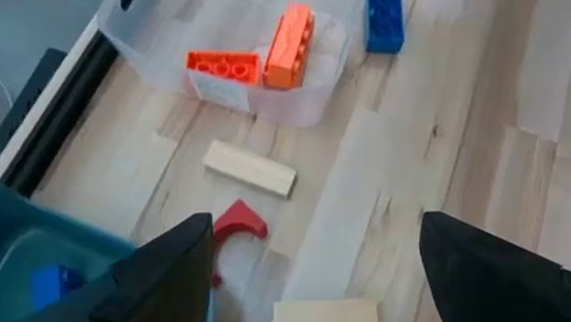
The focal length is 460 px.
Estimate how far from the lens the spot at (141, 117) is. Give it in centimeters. Around 41.1 centimeters
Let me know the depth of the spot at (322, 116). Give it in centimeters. Around 40.3 centimeters
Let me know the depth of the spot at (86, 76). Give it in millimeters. Around 412 millimeters
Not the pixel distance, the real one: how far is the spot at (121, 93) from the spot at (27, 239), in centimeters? Around 15.0 centimeters
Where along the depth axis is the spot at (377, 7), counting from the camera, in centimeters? Around 43.9 centimeters
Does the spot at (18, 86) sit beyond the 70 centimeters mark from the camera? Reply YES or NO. YES
